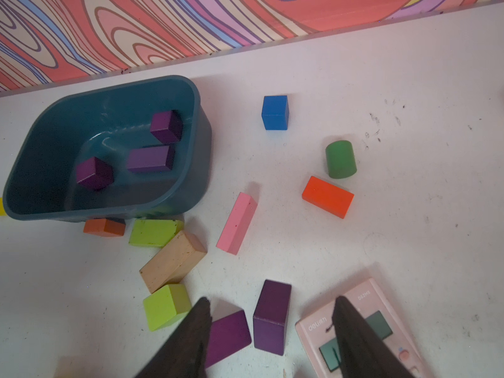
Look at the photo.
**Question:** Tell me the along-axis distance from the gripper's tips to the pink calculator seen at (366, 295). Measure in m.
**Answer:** 0.068 m

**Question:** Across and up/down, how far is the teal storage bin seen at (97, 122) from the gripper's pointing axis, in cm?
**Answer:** Left by 27.1 cm, up by 2.7 cm

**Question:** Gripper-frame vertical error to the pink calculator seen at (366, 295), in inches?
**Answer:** Down by 3.1 in

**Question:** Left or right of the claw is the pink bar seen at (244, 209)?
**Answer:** Left

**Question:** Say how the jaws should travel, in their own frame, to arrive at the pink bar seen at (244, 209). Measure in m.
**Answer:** Left by 0.030 m, down by 0.033 m, forward by 0.133 m

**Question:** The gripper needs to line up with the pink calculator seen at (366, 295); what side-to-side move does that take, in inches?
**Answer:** Right by 3.3 in

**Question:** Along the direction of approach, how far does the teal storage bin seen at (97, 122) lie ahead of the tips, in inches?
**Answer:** 10.7 in

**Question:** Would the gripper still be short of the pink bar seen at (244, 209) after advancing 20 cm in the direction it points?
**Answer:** No

